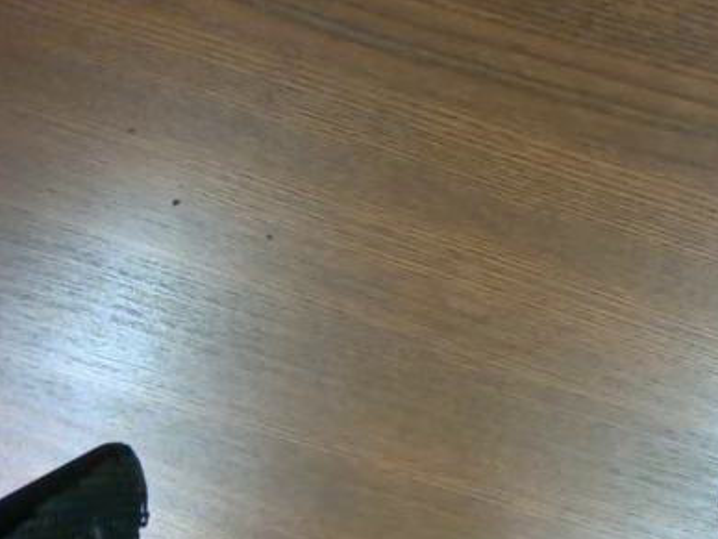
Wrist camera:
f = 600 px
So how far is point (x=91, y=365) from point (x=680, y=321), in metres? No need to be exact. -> 0.27 m.
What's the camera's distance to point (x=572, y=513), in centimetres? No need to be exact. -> 26 cm.
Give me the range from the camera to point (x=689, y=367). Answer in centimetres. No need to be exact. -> 22 cm.
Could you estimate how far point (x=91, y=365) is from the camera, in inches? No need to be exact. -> 12 in.
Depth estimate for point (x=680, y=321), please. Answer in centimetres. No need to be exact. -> 22 cm.
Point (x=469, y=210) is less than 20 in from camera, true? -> Yes.
